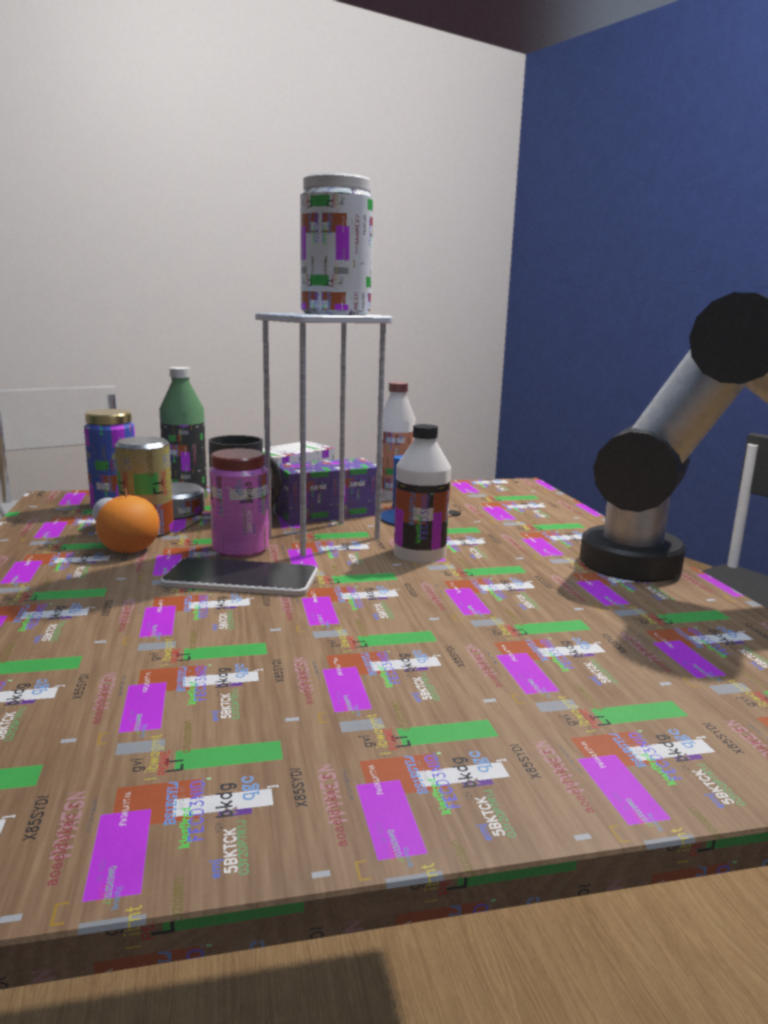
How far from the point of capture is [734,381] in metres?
0.75

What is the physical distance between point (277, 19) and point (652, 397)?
2467 millimetres

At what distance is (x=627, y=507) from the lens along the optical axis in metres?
0.83

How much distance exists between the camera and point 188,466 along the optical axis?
1096 millimetres

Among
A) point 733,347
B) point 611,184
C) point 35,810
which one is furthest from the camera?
point 611,184

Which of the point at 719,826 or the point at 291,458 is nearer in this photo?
the point at 719,826

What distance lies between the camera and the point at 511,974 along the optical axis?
4.398 feet

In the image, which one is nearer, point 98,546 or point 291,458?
point 98,546

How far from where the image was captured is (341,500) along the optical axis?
101.4 cm

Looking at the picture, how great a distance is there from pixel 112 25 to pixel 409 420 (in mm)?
2786

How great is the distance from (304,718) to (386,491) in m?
0.64

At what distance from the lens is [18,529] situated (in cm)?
96.1

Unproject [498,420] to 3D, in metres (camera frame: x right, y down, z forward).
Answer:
(0.719, -0.575, 4.602)

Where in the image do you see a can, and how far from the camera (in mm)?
(147, 475), 915 mm

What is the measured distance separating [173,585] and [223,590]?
5.5 centimetres

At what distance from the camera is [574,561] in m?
0.90

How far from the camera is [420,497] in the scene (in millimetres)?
862

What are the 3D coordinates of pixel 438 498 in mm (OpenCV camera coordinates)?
(65, -16, 867)
